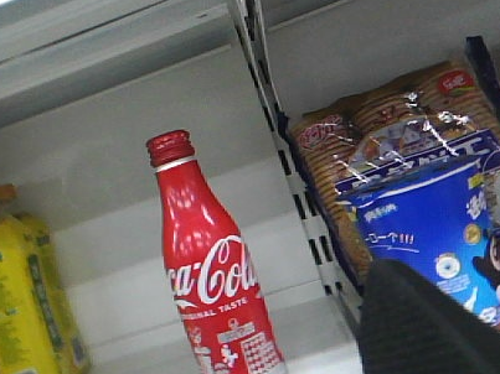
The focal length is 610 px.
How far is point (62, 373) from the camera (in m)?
0.558
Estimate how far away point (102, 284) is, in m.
0.675
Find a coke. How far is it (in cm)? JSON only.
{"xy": [218, 304], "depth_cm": 36.3}
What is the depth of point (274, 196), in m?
0.649
